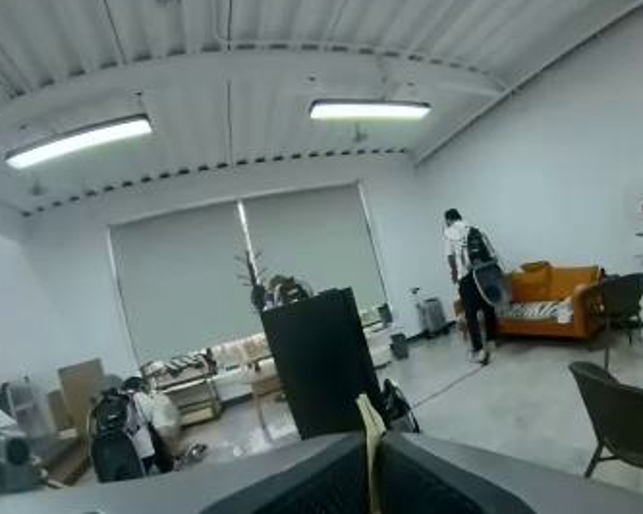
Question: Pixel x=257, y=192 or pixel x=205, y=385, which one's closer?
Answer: pixel x=205, y=385

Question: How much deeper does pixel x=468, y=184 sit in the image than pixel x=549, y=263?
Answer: ~102 centimeters

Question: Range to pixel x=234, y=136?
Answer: ~319 centimeters

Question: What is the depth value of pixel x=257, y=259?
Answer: ~394 centimeters

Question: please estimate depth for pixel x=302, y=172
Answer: ~411 centimeters

